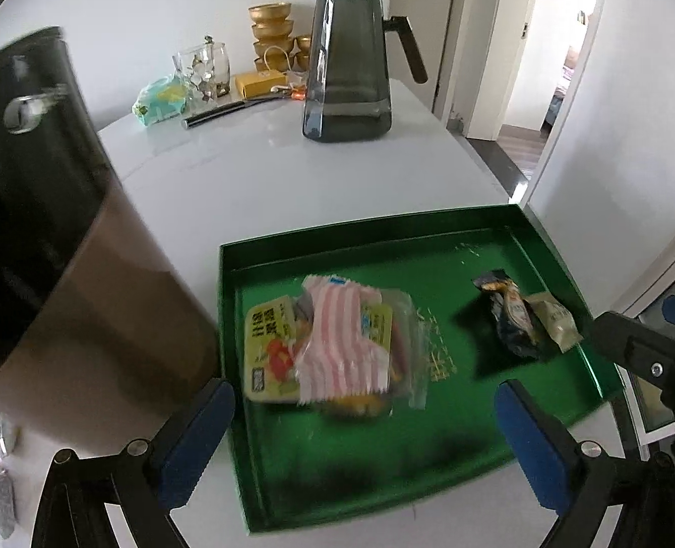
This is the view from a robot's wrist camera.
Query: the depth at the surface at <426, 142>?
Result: about 421 mm
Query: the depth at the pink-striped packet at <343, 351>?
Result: about 147 mm
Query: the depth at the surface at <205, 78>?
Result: about 477 mm
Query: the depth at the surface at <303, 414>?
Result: about 198 mm
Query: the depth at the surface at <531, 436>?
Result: about 69 mm
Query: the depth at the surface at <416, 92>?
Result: about 1999 mm
